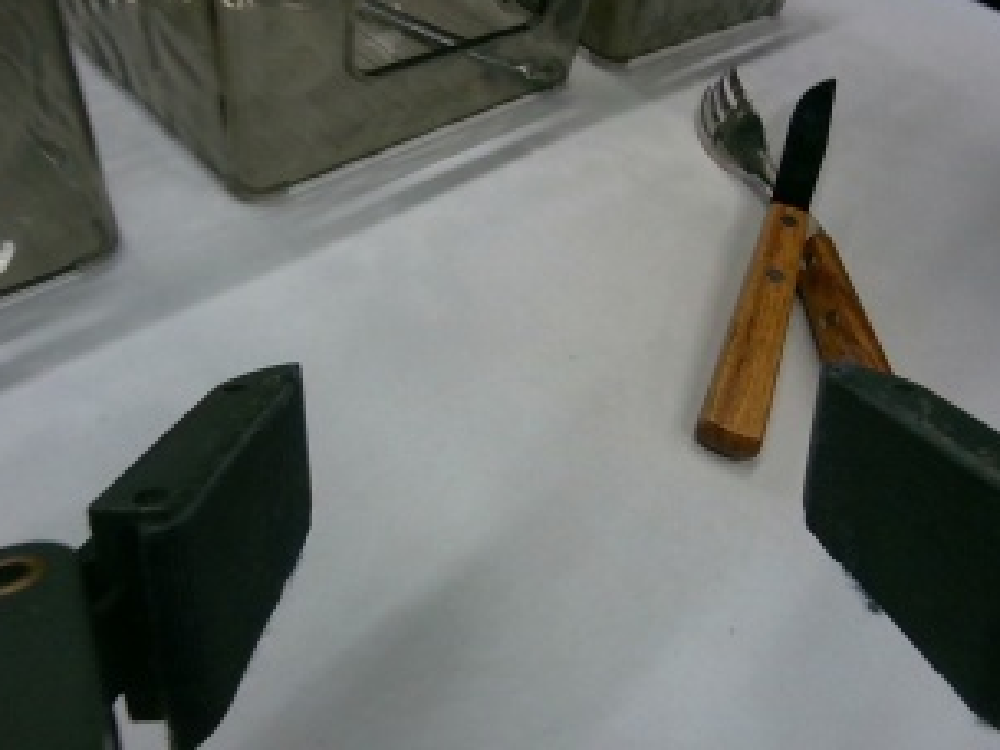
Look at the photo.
<question>Grasp planning: width of the wooden handle located at (x=738, y=402)?</question>
<answer>I'd put it at 14 mm.</answer>
